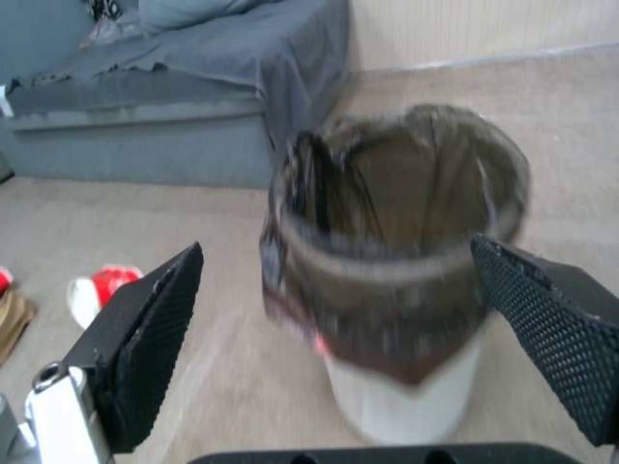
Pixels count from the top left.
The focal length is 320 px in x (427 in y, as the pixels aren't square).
Is the trash bin at (393,271) further back in the scene than pixel (380,31)?
Nope
I need to know which is nearer the camera, pixel (434,78) or pixel (140,239).
Pixel (140,239)
Is pixel (227,105) nearer to the point the photo was taken from than pixel (120,29)?
Yep
